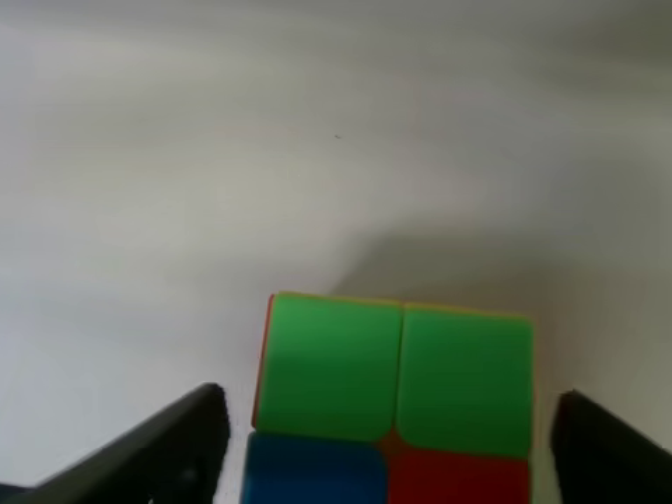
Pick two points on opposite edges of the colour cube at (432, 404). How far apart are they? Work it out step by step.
Real span ≈ 5.5 cm
Endpoints: (256, 397), (533, 408)
Span in the image = √((533 - 256)² + (408 - 397)²) = 277 px
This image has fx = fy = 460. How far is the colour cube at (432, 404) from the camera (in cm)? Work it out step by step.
Depth = focal length × real span / span in the image = 460 × 5.5 / 277 = 9.1 cm
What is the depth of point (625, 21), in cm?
17.2
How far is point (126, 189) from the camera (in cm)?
15.4
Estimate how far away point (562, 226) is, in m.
0.157
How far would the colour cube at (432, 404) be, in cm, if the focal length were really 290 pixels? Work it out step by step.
Depth = focal length × real span / span in the image = 290 × 5.5 / 277 = 5.8 cm
